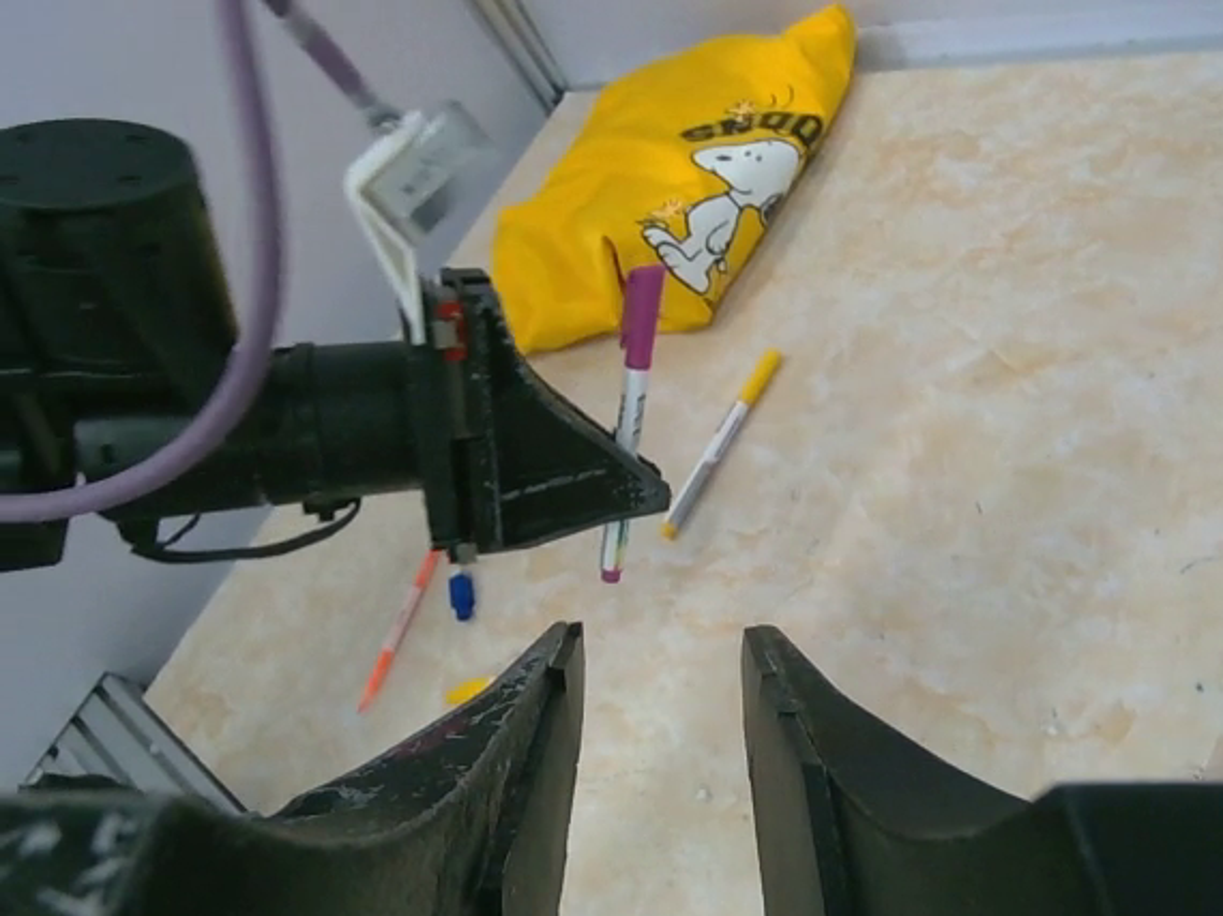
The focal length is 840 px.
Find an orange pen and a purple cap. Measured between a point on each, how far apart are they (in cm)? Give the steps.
Orange pen: at (370, 687), depth ≈ 57.7 cm
Purple cap: at (646, 279), depth ≈ 32.6 cm
Gap across the image ≈ 29.0 cm
Depth gap = 57.7 - 32.6 = 25.1 cm
Straight-line distance = √(gap across the image² + depth gap²) = √(29.0² + 25.1²) = 38.4 cm
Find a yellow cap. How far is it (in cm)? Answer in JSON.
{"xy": [769, 359], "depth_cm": 54.5}
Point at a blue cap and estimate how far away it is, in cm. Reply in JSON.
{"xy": [460, 584], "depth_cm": 57.2}
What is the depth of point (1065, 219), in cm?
50.2
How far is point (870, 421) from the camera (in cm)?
49.6
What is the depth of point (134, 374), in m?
0.250
